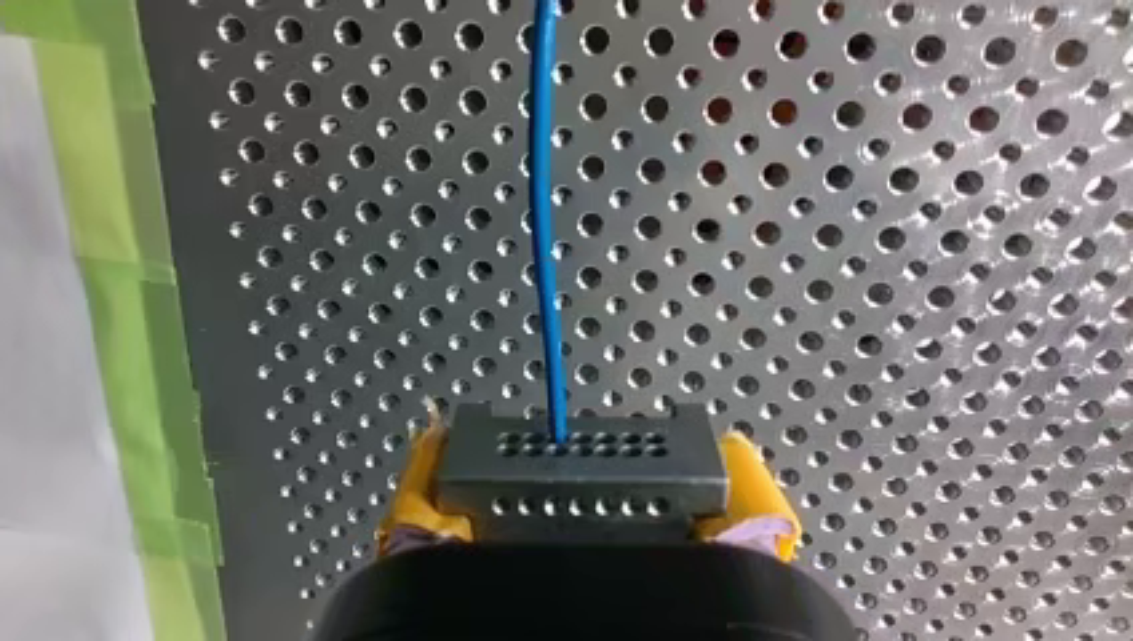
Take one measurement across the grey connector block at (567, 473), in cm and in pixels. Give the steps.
True size ~ 4.1 cm
Opposite edges: (439, 472), (725, 475)
Size in the image = sqrt((725 - 439)**2 + (475 - 472)**2) = 286 px
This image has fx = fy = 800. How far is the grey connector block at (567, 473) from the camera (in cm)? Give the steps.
Depth = focal length * true size / size in the image = 800 * 4.1 / 286 = 11.5 cm
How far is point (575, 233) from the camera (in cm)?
28.2
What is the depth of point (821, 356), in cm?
29.2
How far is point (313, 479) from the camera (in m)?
0.350
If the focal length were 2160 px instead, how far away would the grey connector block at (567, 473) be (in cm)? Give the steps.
Depth = focal length * true size / size in the image = 2160 * 4.1 / 286 = 31.0 cm
